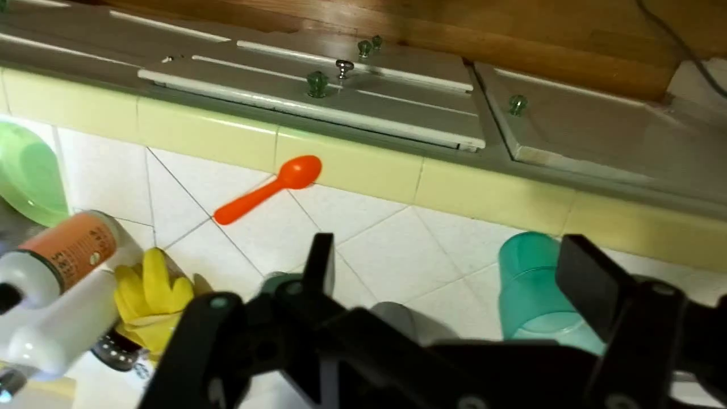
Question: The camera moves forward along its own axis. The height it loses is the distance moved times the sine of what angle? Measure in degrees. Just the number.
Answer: 61

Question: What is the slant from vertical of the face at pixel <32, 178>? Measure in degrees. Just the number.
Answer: 84

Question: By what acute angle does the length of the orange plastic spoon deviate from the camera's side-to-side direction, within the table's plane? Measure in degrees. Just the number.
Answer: 31

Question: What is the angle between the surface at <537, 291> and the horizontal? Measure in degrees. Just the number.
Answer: 87

